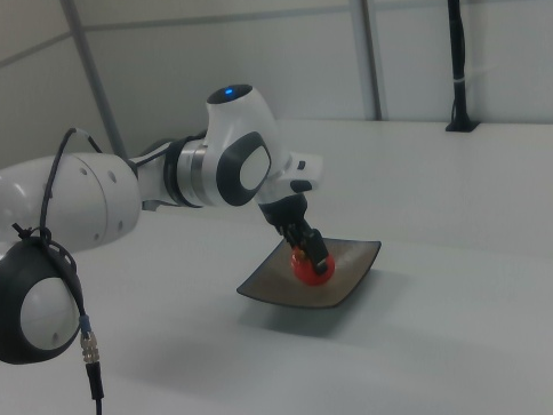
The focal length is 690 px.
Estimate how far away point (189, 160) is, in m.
0.97
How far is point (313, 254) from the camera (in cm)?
112.9
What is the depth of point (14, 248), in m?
0.66
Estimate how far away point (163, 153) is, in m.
1.00
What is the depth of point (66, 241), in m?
0.73
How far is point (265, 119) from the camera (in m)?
1.01
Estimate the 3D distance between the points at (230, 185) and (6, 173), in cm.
31.7
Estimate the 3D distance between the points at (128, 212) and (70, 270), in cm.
12.8
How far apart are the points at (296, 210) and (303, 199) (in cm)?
2.4
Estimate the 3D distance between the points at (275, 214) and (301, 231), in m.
0.06
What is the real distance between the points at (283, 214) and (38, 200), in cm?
46.5
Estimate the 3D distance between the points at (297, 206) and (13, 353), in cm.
56.0
